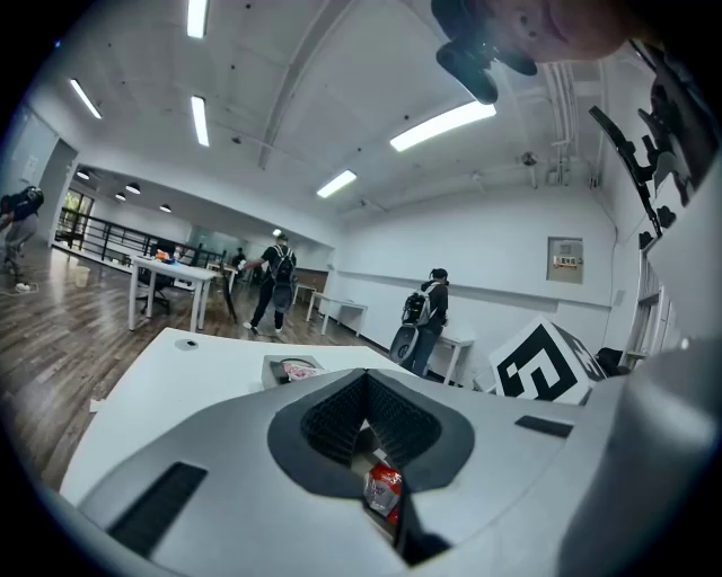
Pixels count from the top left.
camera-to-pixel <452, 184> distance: 7.8ft.
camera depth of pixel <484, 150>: 5.5ft.
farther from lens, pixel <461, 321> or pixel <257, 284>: Pixel <257, 284>.
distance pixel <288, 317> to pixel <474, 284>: 12.1ft.
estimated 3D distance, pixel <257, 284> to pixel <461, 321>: 20.4ft.
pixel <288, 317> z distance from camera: 12.1ft.
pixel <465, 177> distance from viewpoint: 6.7ft.
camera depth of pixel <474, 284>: 7.0ft.
